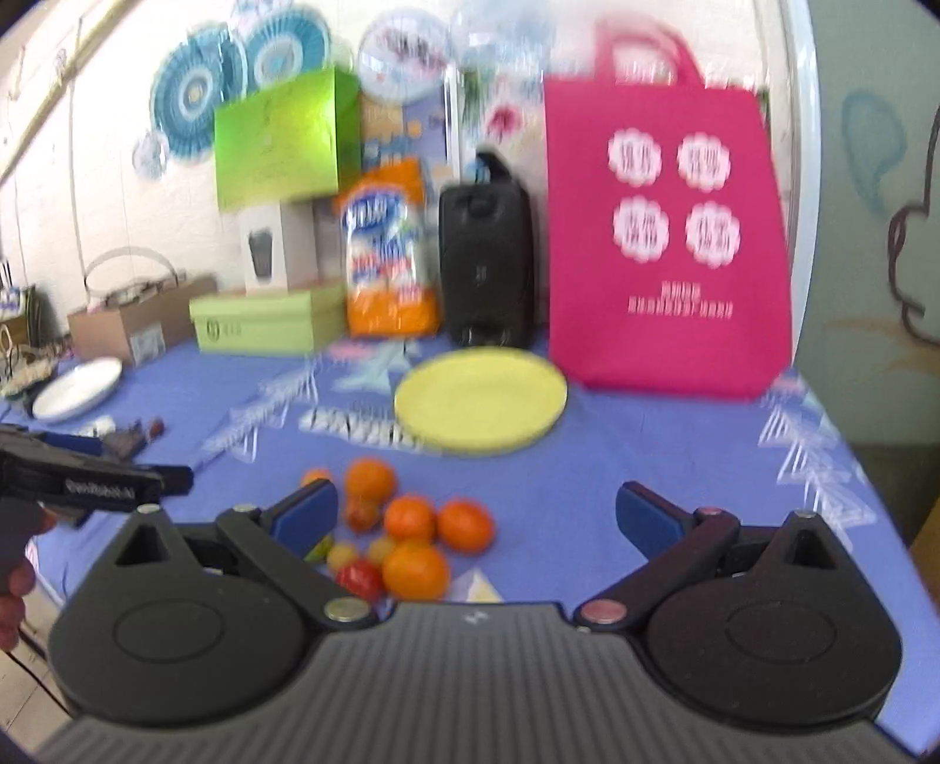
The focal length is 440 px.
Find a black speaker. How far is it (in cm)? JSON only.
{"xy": [486, 265], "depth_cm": 55.7}
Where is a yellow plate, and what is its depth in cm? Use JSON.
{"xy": [482, 400], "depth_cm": 49.2}
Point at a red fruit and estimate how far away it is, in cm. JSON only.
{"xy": [360, 579], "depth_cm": 24.5}
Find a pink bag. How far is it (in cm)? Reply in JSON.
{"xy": [664, 253], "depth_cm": 46.1}
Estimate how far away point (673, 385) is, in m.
0.460
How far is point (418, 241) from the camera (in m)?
0.645
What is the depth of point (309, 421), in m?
0.468
